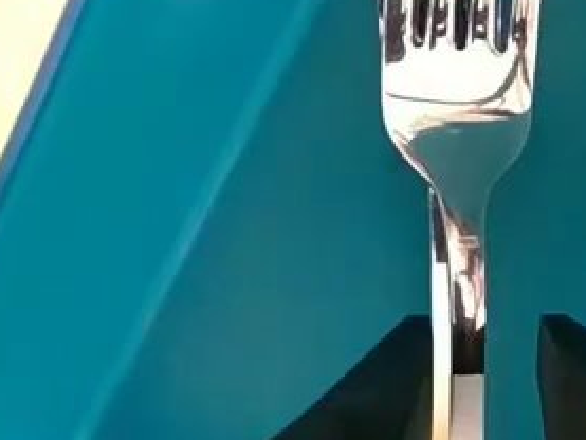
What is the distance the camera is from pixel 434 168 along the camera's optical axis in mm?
111

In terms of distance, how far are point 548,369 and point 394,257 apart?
0.160ft

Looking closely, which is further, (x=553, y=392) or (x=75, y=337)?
(x=75, y=337)

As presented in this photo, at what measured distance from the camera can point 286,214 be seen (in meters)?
0.138

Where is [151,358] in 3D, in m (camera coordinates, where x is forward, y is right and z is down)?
(0.152, -0.029, 0.029)

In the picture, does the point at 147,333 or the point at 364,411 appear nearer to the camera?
the point at 364,411

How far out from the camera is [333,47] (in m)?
0.128

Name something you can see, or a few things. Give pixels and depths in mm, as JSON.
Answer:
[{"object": "silver fork", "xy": [462, 68], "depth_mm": 108}]

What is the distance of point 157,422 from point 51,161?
59mm

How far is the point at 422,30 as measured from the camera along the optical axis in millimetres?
109

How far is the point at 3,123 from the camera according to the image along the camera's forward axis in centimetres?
14.4

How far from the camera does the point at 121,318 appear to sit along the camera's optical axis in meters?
0.151

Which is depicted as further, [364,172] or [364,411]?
[364,172]

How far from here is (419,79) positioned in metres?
0.109

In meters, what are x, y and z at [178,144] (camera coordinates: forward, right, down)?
(0.139, -0.021, -0.015)

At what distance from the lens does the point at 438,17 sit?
0.354 feet

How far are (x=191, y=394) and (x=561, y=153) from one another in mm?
92
